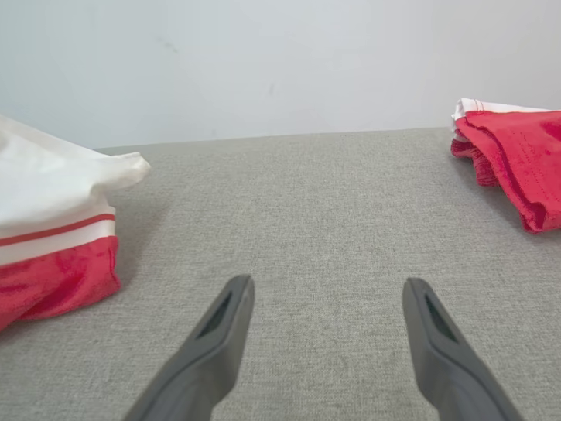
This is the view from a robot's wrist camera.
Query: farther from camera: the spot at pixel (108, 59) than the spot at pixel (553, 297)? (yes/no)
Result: yes
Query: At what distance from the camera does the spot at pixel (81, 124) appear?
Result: approx. 75.9 centimetres
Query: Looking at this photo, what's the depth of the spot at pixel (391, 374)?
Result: approx. 16.5 centimetres
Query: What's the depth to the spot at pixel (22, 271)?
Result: approx. 20.6 centimetres
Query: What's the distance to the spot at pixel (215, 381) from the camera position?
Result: approx. 8.4 centimetres
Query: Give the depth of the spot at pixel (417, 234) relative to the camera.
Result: approx. 23.9 centimetres
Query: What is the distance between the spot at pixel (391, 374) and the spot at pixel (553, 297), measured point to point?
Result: approx. 10.4 centimetres
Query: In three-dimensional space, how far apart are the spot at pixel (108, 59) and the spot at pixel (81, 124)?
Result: approx. 14.1 centimetres
